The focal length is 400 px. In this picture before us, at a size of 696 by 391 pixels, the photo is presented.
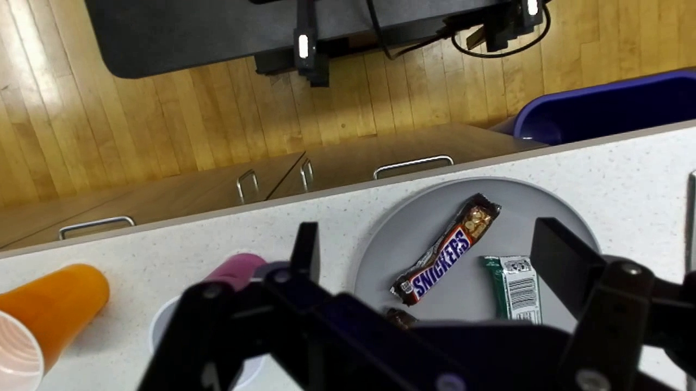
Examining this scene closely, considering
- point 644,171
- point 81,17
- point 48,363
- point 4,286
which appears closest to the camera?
point 48,363

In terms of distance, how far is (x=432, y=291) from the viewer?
0.42 meters

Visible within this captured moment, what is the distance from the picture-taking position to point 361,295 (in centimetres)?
41.8

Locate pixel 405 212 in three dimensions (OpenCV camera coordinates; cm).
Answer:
(5.4, 2.1, 39.8)

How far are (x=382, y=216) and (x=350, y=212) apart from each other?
0.108 feet

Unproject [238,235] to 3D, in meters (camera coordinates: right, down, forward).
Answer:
(-0.118, 0.047, 0.414)

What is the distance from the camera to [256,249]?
41.8cm

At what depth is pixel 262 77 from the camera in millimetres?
1216

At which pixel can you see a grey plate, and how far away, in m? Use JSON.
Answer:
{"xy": [376, 266], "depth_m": 0.414}

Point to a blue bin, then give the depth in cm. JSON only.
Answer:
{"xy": [598, 102], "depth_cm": 81.9}

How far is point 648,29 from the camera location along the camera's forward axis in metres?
1.19

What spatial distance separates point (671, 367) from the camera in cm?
44.9

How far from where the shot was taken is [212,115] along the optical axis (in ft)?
4.07

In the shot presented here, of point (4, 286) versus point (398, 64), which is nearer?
point (4, 286)

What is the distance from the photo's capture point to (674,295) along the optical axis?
0.355 ft

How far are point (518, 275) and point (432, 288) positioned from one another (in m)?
0.09

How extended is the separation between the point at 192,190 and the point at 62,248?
16.75 inches

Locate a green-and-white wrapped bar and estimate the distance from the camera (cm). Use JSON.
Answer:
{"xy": [519, 288], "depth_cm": 39.5}

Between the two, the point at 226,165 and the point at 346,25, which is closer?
the point at 346,25

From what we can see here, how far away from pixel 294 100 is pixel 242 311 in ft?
3.87
